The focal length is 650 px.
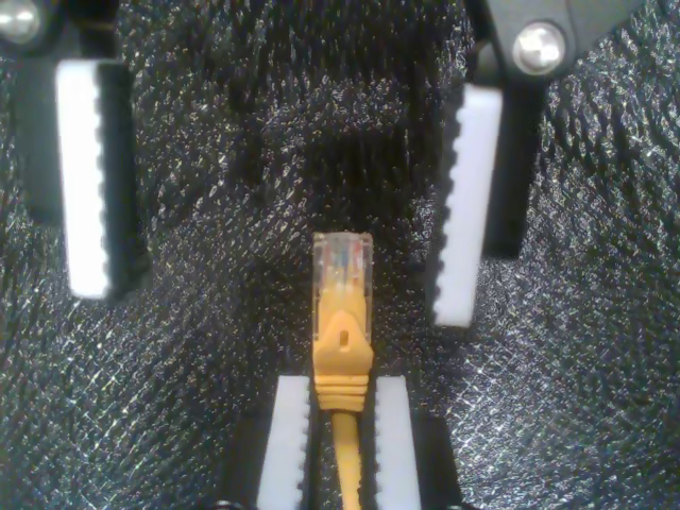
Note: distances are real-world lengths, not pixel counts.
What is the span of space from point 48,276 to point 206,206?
10.4 cm

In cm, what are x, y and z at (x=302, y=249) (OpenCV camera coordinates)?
(-2.6, -0.2, 37.1)

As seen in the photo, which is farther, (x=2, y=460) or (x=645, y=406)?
(x=2, y=460)

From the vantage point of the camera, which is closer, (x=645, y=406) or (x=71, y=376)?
(x=645, y=406)

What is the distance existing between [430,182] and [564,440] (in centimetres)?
15.9

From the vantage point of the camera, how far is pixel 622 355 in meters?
0.353

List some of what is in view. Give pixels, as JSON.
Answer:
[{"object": "clear plug", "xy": [342, 261]}]

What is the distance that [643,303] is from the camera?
1.161 feet

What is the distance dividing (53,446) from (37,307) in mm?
82

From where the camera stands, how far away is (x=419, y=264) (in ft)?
1.196

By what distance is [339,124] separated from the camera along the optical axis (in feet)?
1.221

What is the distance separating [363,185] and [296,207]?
0.041 meters

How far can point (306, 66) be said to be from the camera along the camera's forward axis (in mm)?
375

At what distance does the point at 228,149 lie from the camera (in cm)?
37.8

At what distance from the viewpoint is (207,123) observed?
1.247ft

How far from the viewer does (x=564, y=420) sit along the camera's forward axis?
1.159ft

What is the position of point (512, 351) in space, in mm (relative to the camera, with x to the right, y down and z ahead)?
(91, 54, 358)
